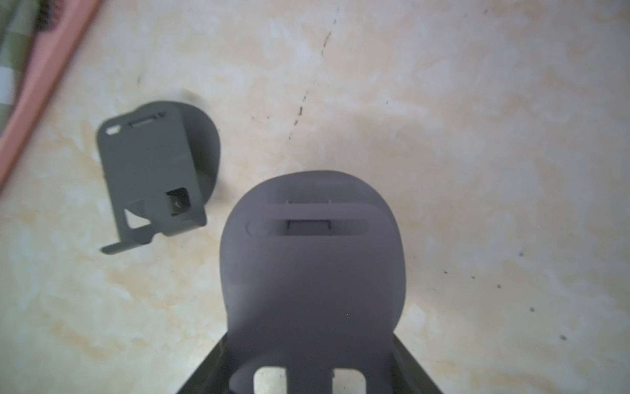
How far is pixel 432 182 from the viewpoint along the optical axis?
0.145m

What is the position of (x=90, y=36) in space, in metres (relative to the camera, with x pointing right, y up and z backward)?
(-0.170, 0.125, -0.171)

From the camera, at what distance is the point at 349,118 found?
0.498 feet

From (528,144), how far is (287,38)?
175 millimetres

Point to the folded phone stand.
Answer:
(310, 273)

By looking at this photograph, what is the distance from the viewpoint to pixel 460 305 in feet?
0.459

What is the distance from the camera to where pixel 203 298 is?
0.155 metres

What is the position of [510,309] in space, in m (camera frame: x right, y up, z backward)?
(0.125, -0.058, -0.137)

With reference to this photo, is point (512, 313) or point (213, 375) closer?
point (213, 375)

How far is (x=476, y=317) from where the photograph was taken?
0.139 metres

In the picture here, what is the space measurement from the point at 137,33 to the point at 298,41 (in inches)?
4.92

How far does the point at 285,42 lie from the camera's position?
15.8 cm

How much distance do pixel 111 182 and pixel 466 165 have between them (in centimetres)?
23.1

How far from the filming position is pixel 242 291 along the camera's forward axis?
7.5cm

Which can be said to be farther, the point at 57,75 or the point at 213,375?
the point at 57,75

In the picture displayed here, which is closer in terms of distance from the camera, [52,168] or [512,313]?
[512,313]

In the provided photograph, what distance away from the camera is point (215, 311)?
0.153 m

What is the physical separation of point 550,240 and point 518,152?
0.055m
